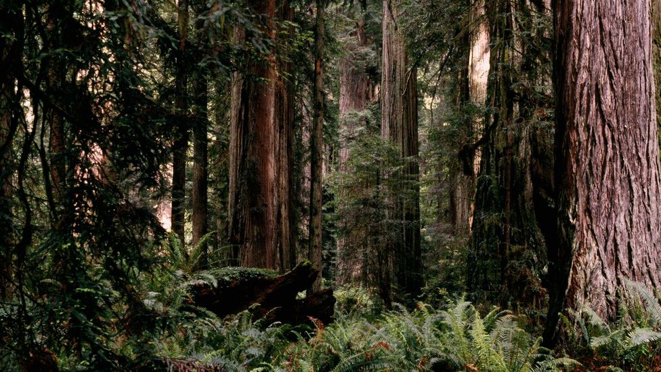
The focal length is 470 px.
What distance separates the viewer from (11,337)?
287 cm

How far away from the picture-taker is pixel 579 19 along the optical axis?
4332mm

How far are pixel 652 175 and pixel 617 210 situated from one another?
489 mm

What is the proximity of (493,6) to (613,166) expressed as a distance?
4829 mm

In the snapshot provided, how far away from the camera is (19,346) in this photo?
2910mm

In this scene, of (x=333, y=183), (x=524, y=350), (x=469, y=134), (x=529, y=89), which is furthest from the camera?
(x=333, y=183)

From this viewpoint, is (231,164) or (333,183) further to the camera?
(333,183)

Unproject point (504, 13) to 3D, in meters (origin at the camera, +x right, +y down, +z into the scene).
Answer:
(2.66, -2.64, 7.27)

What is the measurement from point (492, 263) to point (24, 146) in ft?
21.7

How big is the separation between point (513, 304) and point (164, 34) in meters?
6.16

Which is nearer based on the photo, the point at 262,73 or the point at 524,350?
the point at 524,350

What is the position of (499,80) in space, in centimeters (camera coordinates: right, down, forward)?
(279, -174, 784)

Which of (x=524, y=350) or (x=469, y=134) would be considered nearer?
(x=524, y=350)

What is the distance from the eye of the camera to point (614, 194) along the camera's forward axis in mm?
4121

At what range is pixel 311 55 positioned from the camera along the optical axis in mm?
12242

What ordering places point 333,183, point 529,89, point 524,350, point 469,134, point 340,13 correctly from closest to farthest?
1. point 524,350
2. point 529,89
3. point 469,134
4. point 333,183
5. point 340,13

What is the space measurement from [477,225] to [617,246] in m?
3.81

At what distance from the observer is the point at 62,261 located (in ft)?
9.39

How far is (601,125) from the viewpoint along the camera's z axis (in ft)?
13.7

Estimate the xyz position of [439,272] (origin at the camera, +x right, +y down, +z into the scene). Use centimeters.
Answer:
(275, 218, 1193)

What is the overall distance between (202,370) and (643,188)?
3.89 m

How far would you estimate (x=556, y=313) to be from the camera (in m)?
4.28

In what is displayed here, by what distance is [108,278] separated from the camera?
120 inches
